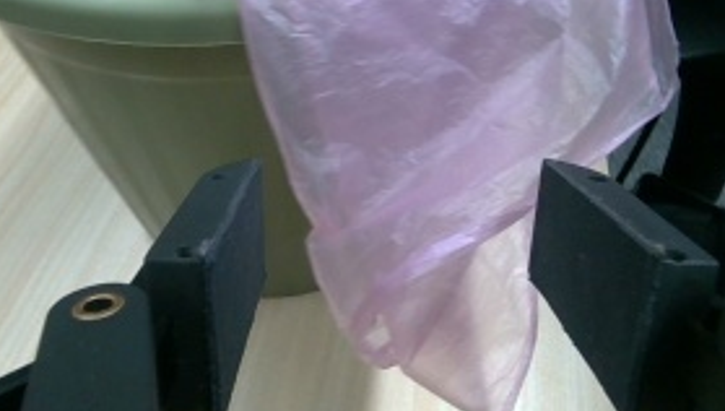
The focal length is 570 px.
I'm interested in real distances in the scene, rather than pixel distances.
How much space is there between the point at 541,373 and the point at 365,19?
21.5 centimetres

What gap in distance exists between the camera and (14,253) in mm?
309

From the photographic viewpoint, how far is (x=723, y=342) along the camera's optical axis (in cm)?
6.7

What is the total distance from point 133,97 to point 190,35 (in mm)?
41

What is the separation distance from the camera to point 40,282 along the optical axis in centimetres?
30.0

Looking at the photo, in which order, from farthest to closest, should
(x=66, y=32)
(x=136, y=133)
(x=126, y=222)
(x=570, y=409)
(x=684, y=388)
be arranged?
(x=126, y=222) → (x=570, y=409) → (x=136, y=133) → (x=66, y=32) → (x=684, y=388)

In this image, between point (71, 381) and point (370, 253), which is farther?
point (370, 253)

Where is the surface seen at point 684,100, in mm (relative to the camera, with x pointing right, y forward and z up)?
(309, 538, 101)

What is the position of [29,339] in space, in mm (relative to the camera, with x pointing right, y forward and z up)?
(-166, 282, -67)

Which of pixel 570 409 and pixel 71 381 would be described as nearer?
pixel 71 381

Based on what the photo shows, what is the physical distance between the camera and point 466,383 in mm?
158

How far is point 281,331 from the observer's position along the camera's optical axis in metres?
0.29

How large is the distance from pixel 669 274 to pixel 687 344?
0.01 metres

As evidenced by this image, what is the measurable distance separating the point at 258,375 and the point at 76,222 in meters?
0.14

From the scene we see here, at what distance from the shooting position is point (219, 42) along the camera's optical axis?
0.14 m

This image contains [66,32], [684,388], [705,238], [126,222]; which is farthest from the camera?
[705,238]

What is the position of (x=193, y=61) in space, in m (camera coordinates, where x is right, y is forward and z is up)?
(-0.045, 0.148, 0.039)

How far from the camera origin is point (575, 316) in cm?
9.2

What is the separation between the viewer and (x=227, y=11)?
132mm

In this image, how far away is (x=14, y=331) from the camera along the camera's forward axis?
0.933ft

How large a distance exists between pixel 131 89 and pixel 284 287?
151 millimetres

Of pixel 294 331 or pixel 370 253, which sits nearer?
pixel 370 253

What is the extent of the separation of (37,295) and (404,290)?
0.24m
